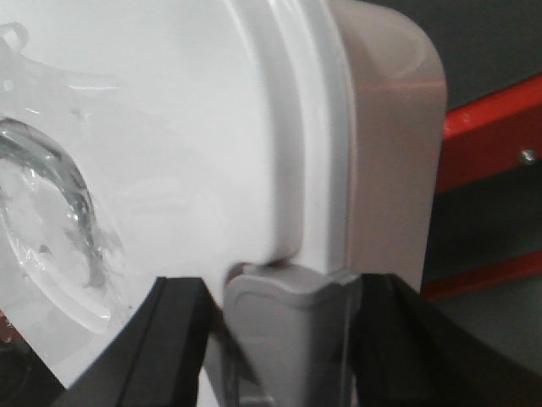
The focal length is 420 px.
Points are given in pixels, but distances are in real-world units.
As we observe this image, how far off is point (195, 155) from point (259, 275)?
0.035m

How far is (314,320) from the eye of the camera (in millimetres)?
91

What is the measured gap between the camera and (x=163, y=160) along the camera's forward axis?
11.6cm

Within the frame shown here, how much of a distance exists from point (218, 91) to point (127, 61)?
0.032 meters

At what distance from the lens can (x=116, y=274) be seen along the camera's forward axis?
0.541ft

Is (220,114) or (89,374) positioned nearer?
(89,374)

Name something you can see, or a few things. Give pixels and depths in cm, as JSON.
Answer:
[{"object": "bin", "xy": [170, 127], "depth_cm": 11.0}, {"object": "grey latch", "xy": [288, 340], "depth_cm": 9.4}]

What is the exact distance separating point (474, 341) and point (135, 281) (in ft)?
0.369

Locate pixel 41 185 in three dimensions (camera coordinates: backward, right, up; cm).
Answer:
(-16.9, -9.2, 0.2)

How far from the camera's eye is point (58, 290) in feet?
0.782

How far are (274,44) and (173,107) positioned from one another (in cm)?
3.6

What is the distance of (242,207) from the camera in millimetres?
102

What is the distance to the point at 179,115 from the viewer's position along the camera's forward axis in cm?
10.6

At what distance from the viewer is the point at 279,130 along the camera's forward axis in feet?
0.296

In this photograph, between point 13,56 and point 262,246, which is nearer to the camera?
point 262,246

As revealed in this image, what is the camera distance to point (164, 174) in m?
0.112

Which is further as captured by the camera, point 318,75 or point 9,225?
point 9,225

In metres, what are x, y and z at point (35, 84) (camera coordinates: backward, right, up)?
(-0.144, -0.080, 0.036)
